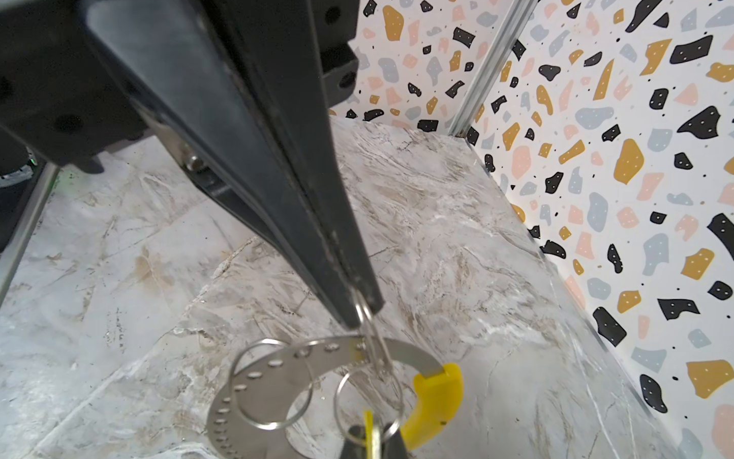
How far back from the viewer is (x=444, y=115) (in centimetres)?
86.1

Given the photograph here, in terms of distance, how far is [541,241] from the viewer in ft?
2.176

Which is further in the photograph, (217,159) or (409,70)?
(409,70)

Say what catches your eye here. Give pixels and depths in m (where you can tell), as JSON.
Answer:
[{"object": "keyring", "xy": [263, 421]}, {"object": "yellow sleeve", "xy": [437, 399]}, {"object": "yellow tag", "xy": [370, 437], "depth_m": 0.083}]

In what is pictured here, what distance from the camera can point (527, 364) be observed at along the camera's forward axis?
437mm

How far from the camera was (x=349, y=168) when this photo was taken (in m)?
0.600

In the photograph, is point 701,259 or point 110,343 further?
point 701,259

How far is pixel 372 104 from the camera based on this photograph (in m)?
0.798

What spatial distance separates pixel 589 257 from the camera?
1.892 ft

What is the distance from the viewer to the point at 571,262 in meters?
0.604

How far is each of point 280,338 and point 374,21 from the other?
0.594 metres

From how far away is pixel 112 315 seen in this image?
31.9 cm

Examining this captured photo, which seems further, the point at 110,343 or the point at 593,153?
the point at 593,153

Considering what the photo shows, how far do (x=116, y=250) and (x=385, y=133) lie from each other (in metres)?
0.514

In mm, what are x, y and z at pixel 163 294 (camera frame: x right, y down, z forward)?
(-206, 63, 348)

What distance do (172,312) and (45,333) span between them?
0.094 metres

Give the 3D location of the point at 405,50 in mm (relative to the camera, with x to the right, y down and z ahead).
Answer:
(82, -350, 734)

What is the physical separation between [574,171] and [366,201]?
0.380 meters
